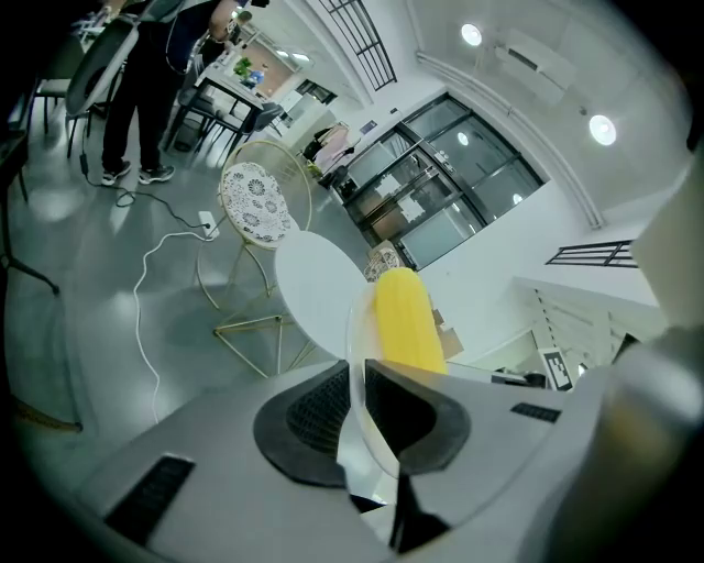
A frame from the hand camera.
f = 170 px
The table near (319, 291) lies at roughly 0.47 metres from the camera.
From where the picture was taken, the surface at (419, 159) is about 3.45 metres away.
Judging by eye, the corn near (405, 324) is 0.13 metres from the camera.
